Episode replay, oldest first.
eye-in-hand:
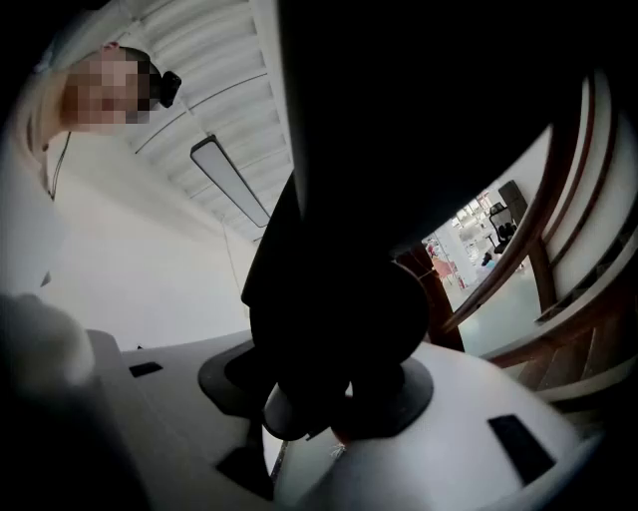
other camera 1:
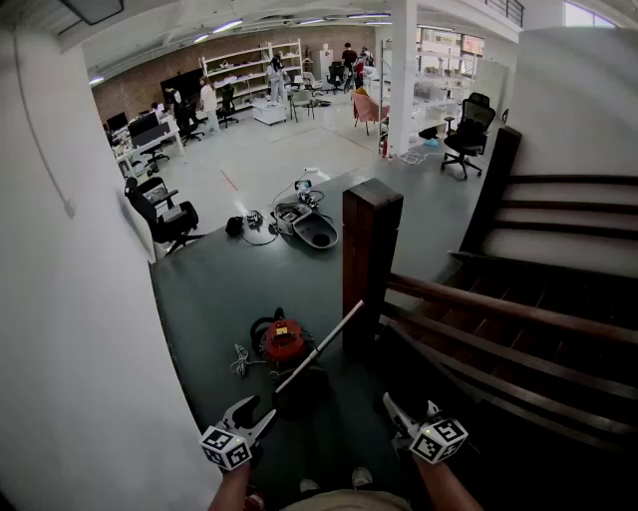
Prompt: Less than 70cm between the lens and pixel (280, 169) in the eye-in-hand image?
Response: No

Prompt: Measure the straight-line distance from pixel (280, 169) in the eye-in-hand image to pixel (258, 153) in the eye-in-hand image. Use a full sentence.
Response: The distance of pixel (280, 169) in the eye-in-hand image from pixel (258, 153) in the eye-in-hand image is about 34cm.

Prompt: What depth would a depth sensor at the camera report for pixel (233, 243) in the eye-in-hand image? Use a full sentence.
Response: Measured from the camera, pixel (233, 243) in the eye-in-hand image is 199cm away.

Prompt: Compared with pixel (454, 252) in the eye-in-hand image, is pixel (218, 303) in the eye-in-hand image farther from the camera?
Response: No

